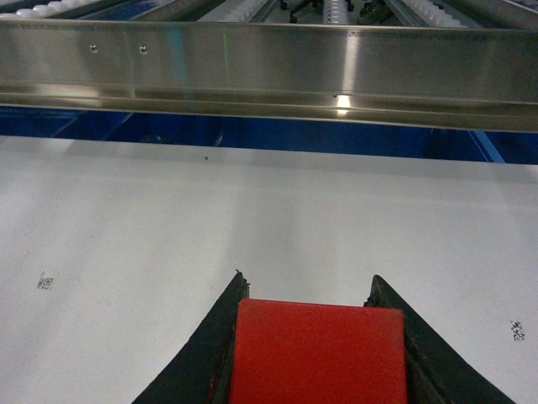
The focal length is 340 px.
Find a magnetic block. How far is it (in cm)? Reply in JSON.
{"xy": [301, 353], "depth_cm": 6.7}
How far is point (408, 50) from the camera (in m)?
0.319
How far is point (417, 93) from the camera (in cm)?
34.9
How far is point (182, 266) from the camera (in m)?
0.356
